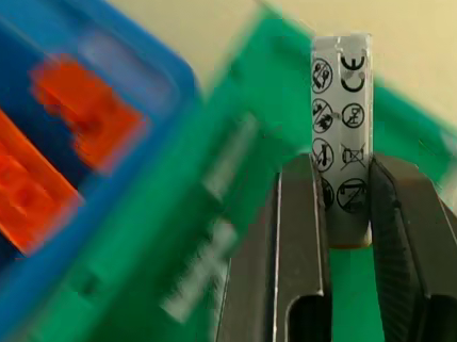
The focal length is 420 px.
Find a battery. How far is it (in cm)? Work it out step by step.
Pixel: (341, 136)
Edges: (342, 36), (342, 248)
Apparent size = 248 - 36 = 212 px
Actual size ≈ 4.6 cm
Depth = focal length * actual size / apparent size = 420 * 4.6 / 212 = 9.1 cm
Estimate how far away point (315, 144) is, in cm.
9.1
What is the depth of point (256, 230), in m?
0.07
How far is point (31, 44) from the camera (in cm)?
20.7
